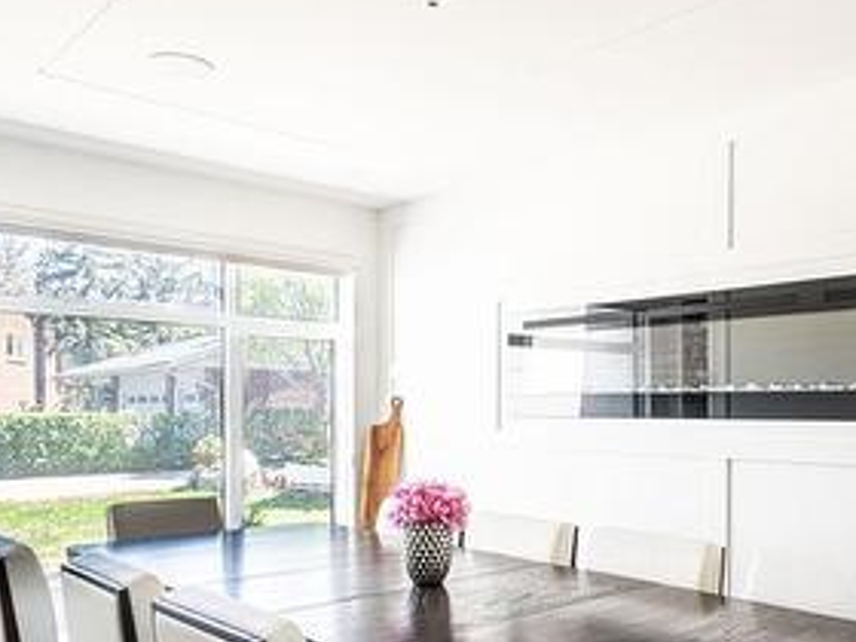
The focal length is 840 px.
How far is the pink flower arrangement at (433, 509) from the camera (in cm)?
243.7
